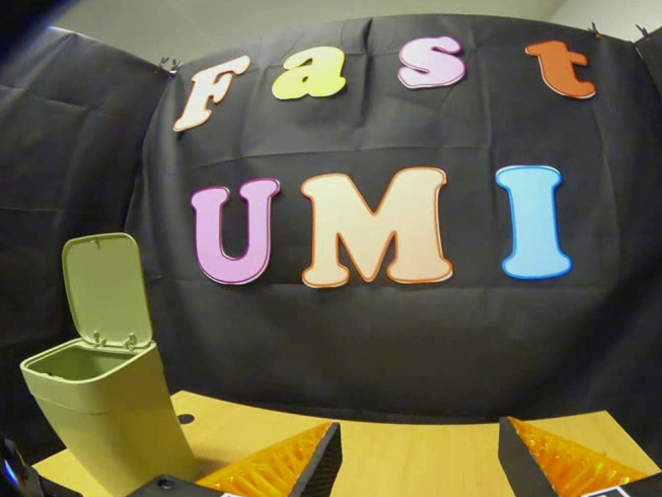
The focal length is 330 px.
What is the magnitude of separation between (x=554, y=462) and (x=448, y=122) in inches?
34.41

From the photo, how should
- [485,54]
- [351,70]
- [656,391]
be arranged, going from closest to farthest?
[656,391], [485,54], [351,70]

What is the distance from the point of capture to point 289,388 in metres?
0.846

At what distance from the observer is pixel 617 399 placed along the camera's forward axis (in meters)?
0.536

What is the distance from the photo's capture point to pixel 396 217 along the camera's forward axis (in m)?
0.792

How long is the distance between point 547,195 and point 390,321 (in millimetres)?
518

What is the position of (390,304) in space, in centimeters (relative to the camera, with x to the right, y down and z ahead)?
(14.1, 14.9, 76.9)

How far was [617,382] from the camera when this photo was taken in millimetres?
544

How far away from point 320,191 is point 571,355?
2.600 feet

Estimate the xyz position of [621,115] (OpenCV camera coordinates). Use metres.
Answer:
(0.762, -0.493, 0.611)

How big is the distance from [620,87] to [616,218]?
52.2 centimetres

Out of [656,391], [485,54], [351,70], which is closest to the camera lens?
[656,391]

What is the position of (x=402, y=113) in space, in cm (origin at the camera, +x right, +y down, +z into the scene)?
(17.1, -42.5, 83.3)

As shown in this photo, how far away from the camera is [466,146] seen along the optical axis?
2.476 ft

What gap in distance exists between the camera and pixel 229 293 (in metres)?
0.938

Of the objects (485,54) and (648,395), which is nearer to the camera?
(648,395)

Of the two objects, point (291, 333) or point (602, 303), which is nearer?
point (602, 303)

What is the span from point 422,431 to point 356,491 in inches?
9.58

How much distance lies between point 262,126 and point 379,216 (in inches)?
20.79

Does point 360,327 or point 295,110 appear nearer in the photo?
point 360,327

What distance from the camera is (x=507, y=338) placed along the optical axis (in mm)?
658

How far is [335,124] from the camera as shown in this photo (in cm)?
90.9

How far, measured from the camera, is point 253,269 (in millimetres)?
918
